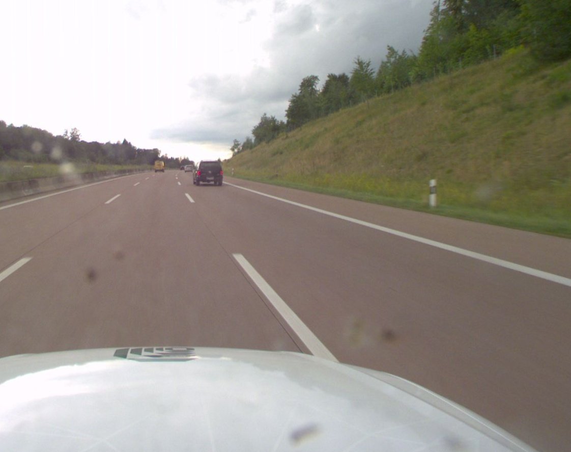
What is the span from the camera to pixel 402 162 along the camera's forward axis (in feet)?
105

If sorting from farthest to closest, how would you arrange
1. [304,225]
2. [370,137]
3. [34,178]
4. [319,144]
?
[319,144]
[370,137]
[34,178]
[304,225]

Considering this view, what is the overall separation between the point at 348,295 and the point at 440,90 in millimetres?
45049

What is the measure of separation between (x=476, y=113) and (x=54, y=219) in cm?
2791

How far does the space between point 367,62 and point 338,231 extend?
56.7 m

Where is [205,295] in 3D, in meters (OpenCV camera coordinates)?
(-0.95, 0.78, 5.73)

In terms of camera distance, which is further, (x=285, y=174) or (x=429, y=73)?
(x=429, y=73)

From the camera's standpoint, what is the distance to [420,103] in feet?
159

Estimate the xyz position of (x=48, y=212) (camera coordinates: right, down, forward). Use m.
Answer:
(-7.61, -0.32, 14.66)

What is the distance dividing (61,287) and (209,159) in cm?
2864

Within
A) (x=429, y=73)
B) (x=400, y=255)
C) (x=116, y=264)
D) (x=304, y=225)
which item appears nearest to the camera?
(x=116, y=264)

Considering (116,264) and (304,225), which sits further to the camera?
(304,225)

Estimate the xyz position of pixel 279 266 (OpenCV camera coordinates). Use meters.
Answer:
(-0.18, 0.57, 7.64)

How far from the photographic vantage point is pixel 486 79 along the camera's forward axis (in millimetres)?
42303

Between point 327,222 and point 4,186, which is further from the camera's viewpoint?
point 4,186

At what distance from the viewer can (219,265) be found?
7463 millimetres

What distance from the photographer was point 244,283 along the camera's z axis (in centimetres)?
642

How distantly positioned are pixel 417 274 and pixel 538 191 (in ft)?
37.2

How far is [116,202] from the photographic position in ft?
62.6

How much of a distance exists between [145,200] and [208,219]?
7.42 metres

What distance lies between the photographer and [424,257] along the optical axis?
8.85 meters

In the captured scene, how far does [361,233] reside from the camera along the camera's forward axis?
1135cm

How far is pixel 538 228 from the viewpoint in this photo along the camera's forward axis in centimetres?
1278
